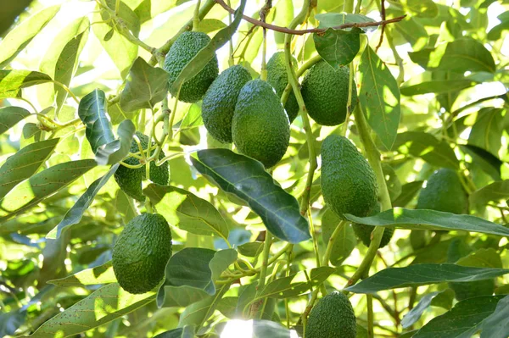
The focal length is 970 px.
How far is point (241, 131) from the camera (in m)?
1.097
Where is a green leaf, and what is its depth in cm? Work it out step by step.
Position in the image: (254, 191)
Edge pixels: (200, 150), (310, 237)
Size in the image = sqrt((310 - 200)^2 + (237 - 150)^2) = 140 px
Real size: about 14.7 cm
Distance from the camera = focal length * real size / size in the image = 970 * 14.7 / 140 = 101.8 cm
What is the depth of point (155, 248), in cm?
109.9
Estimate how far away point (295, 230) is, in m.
0.976
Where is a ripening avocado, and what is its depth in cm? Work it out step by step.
Position in the image: (260, 124)
Edge pixels: (252, 80), (269, 167)
Size in the image = sqrt((269 - 252)^2 + (167 - 80)^2) = 89 px
Real size: about 10.0 cm
Distance from the camera = focal length * real size / size in the image = 970 * 10.0 / 89 = 109.0 cm
